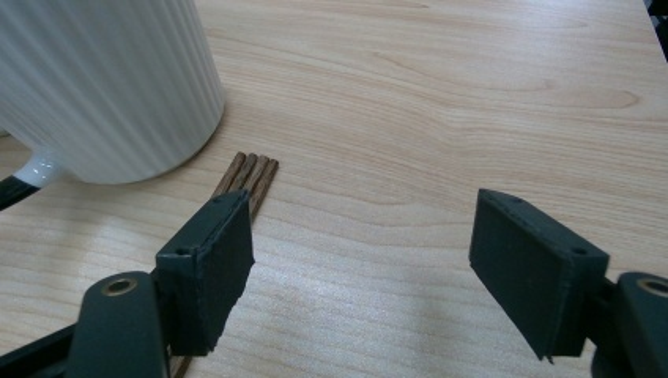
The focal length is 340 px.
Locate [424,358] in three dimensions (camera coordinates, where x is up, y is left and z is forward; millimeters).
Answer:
(-57, -31, 115)

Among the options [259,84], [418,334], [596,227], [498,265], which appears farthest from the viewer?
[259,84]

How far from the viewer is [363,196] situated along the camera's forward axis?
0.488 ft

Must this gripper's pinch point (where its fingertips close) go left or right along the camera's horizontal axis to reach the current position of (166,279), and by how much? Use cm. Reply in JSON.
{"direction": "left", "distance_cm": 4.0}

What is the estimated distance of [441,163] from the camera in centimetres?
15.8

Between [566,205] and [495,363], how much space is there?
0.075m

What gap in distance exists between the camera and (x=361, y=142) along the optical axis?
165 mm

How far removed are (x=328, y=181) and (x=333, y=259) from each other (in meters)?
0.036

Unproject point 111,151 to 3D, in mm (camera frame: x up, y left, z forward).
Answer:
(14, 85, 130)

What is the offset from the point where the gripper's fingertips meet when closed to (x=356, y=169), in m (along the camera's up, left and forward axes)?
(0.015, -0.002, 0.044)

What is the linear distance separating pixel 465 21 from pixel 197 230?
21.6cm

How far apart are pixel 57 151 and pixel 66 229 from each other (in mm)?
36

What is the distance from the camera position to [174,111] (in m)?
0.134

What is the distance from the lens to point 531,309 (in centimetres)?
7.2

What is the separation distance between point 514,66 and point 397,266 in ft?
0.457

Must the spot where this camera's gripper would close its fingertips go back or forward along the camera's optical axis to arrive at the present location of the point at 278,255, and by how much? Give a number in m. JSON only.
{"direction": "forward", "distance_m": 0.023}

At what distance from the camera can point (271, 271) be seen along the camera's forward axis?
132 millimetres

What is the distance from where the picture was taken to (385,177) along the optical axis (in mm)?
154

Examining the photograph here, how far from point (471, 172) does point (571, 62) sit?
0.105 metres

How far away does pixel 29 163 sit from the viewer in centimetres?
13.2

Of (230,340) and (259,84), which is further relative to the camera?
(259,84)

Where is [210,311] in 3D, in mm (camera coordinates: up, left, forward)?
(-24, 24, 67)

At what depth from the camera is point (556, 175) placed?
15.3 cm

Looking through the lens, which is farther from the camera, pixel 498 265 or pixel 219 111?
pixel 219 111

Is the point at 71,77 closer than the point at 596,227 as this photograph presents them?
Yes

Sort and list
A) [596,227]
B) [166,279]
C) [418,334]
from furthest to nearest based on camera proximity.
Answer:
[596,227] → [418,334] → [166,279]

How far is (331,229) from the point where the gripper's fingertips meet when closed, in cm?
3.2
